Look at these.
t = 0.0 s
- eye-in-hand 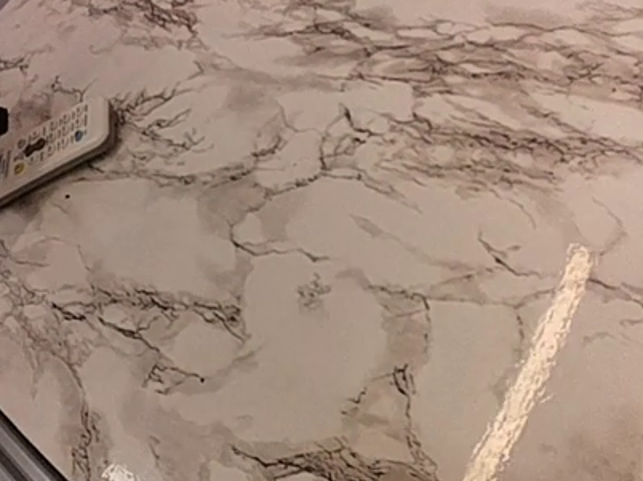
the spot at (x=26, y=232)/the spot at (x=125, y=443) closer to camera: The spot at (x=125, y=443)
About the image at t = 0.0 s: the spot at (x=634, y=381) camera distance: 0.198 m
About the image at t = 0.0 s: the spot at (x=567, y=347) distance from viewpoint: 0.213 m
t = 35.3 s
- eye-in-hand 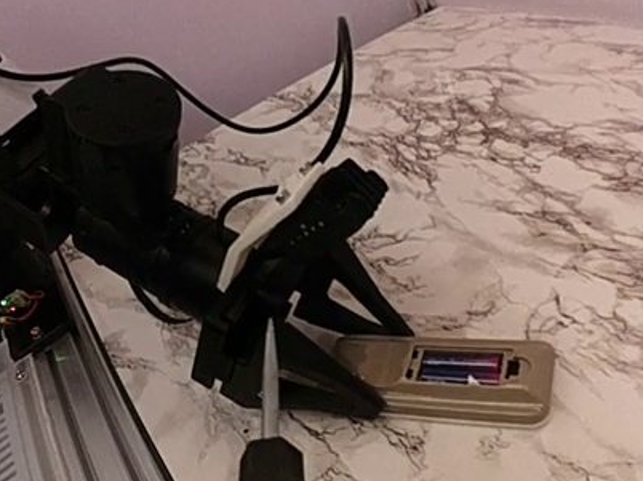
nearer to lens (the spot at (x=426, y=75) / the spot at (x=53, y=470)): The spot at (x=53, y=470)
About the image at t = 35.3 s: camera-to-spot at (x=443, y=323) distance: 0.337 m
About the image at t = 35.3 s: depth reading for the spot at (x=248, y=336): 0.276 m
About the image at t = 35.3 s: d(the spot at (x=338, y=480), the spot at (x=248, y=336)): 0.091 m
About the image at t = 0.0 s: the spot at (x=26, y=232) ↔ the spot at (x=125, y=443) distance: 0.176 m
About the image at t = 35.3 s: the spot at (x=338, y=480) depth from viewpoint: 0.273 m
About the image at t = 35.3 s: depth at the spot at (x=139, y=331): 0.422 m
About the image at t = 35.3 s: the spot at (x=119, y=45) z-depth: 0.684 m
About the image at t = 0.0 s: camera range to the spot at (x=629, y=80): 0.267 m
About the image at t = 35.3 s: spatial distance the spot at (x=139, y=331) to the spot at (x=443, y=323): 0.238 m
